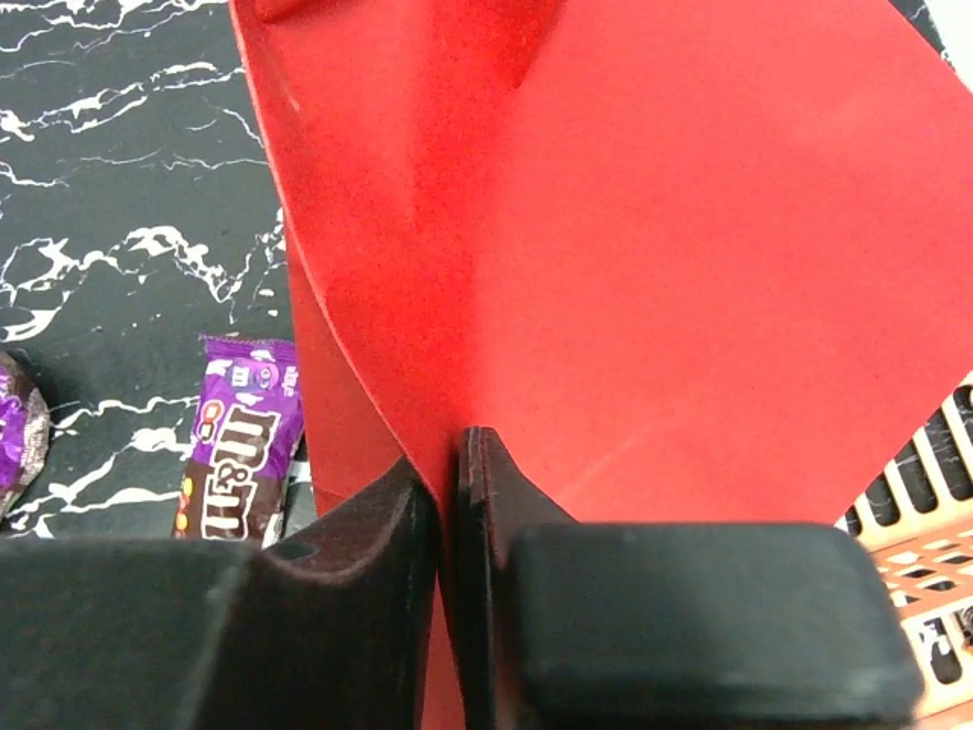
The arm's lateral step to align the jaws with the purple candy wrapper at pixel x=248, y=425 is 0.099 m left.
For the fingertips to be even with the purple candy wrapper at pixel x=248, y=425, the arm must advance 0.073 m.
